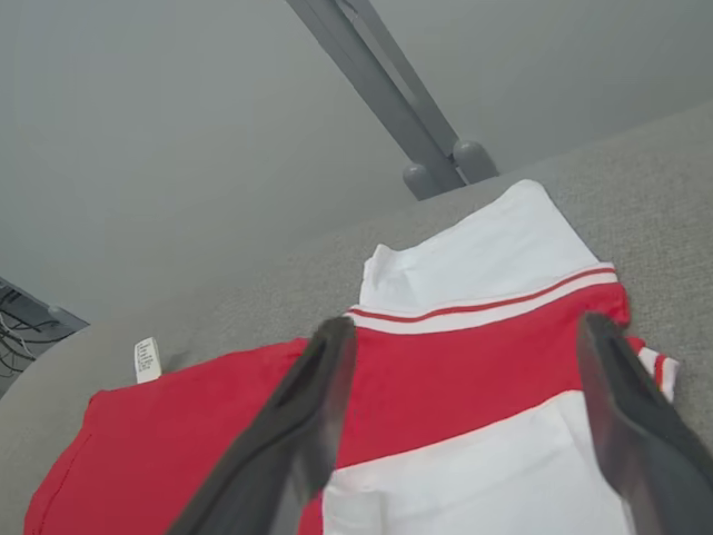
Q1. I'm trying to figure out if the surface at x=485, y=409 or the surface at x=506, y=92 is closer to the camera. Which?
A1. The surface at x=485, y=409

Q2. How far back from the lens is the surface at x=647, y=289? Round it.
A2. 24 cm

Q3. What's the range from the camera to the surface at x=244, y=118? Round it.
A3. 71 cm

Q4. Depth of the surface at x=414, y=529 from the viewer? Round it.
A4. 22 cm

Q5. How far off is the surface at x=131, y=287 from whoever took this picture? Round it.
A5. 108 cm

